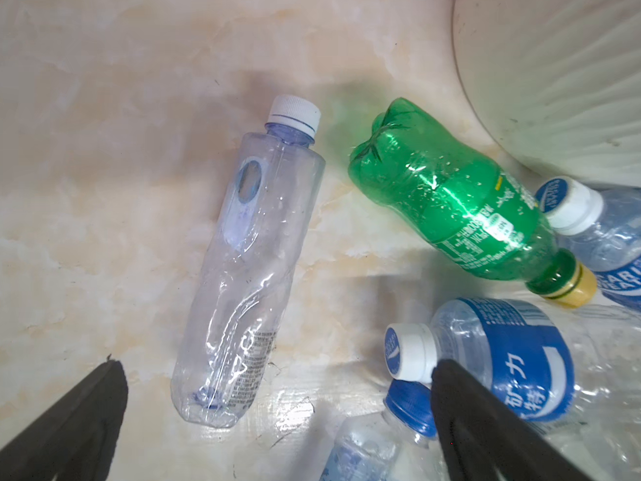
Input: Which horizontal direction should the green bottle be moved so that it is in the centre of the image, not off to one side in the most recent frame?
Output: left
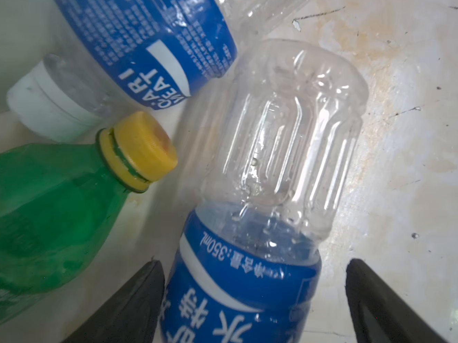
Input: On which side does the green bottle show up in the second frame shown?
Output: left
